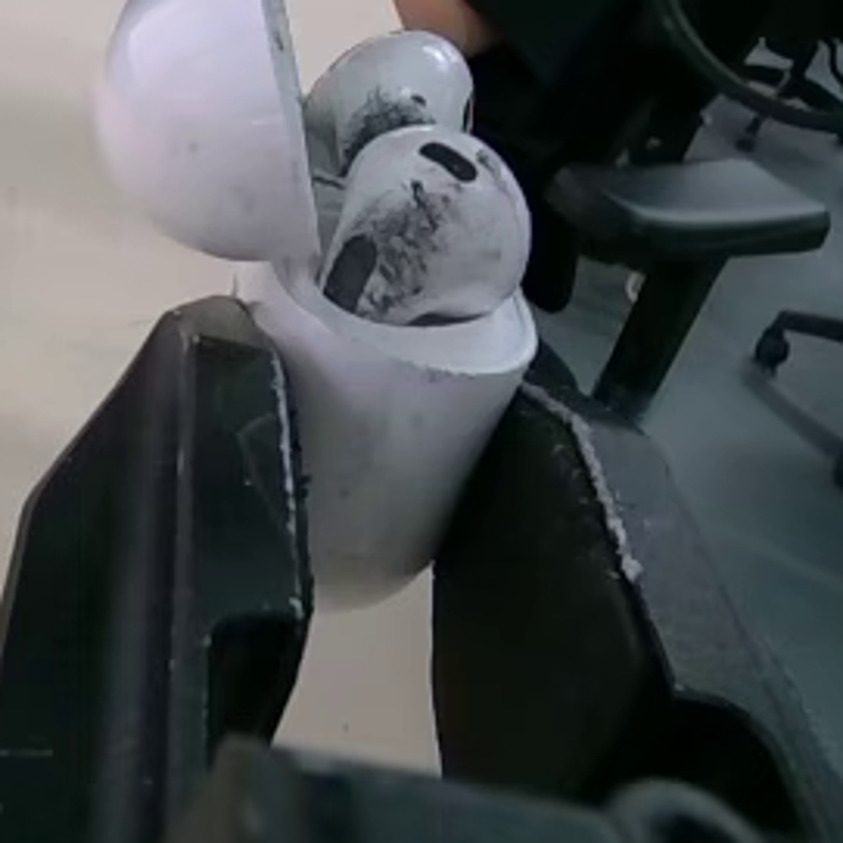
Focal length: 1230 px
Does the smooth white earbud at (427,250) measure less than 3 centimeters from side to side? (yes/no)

Yes

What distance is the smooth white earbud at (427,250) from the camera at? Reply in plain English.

Seen from the camera, the smooth white earbud at (427,250) lies at a depth of 7.7 centimeters.

